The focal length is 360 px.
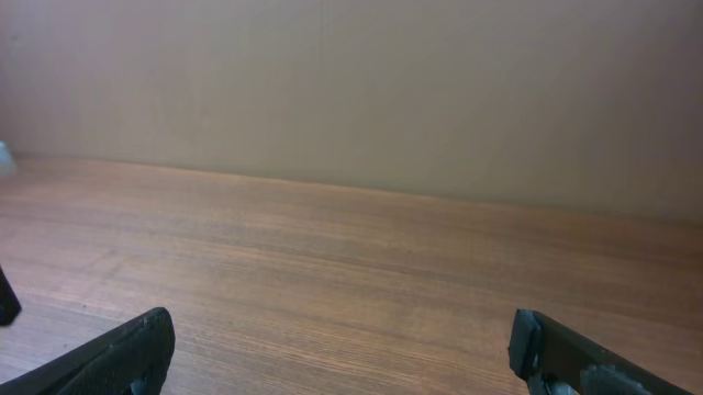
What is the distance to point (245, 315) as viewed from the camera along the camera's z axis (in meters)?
0.36

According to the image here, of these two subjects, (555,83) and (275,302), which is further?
(555,83)

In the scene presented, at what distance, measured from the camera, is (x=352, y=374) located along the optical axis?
29.7 centimetres

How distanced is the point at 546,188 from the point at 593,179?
6.9 centimetres

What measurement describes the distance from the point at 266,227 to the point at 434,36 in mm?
379

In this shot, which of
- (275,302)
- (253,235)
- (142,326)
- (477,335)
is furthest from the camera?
(253,235)

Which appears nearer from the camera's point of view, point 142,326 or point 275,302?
point 142,326

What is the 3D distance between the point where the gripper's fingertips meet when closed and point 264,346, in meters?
0.26

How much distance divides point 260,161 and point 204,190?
11.9 cm

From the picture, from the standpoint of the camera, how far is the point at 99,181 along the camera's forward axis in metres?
0.67

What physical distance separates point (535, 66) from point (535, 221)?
230mm

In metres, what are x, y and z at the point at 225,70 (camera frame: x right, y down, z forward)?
(-0.218, -0.226, 0.634)

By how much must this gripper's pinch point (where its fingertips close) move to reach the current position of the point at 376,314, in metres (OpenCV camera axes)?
(0.029, 0.085, 0.266)

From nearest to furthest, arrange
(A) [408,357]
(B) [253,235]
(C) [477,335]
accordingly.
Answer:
(A) [408,357] → (C) [477,335] → (B) [253,235]

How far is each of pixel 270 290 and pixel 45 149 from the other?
769mm

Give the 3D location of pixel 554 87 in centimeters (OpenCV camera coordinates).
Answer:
(30.7, -16.3, 52.5)

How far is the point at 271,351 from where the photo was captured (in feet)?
1.04

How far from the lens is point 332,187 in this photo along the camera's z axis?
65.3cm

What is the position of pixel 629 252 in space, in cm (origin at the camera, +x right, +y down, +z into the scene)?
(37.2, 7.4, 46.5)

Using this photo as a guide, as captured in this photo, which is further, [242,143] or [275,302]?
[242,143]

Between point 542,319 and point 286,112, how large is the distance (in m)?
0.60

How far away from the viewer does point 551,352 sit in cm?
8.0

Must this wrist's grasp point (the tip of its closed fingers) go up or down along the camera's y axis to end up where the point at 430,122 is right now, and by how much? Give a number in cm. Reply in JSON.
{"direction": "up", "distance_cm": 15.8}

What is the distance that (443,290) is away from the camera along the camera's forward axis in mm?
396

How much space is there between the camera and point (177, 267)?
42.9cm

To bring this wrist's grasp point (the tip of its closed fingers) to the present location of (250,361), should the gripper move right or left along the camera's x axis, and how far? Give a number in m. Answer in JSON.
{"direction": "left", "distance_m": 0.084}

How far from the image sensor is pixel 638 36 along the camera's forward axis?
1.560ft
